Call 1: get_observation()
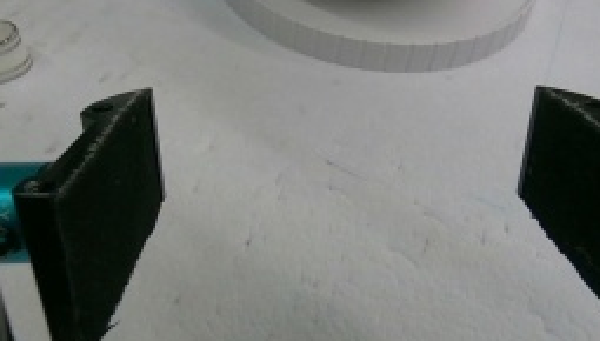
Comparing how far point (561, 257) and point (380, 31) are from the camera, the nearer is point (561, 257).
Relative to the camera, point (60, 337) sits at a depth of 3.0 in.
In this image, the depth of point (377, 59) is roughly 8.4 in.
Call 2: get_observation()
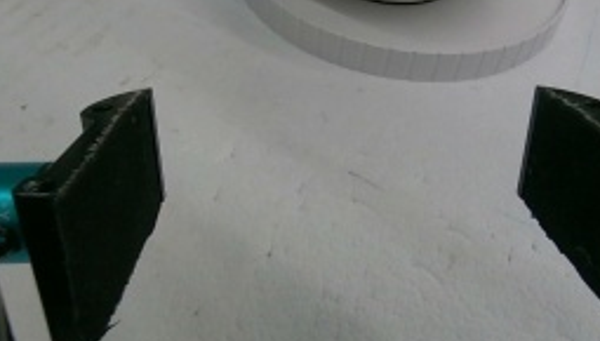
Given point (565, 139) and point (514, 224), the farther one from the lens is point (514, 224).
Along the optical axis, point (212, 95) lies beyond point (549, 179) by 4.0 in.
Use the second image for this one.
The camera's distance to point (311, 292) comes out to 6.0 in.
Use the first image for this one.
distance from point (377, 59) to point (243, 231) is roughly 3.8 in
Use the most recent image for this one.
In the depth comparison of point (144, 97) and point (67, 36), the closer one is point (144, 97).
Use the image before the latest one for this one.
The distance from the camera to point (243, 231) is 6.5 in.
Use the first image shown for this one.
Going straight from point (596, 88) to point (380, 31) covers 3.9 in.
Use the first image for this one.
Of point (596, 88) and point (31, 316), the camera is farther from point (596, 88).
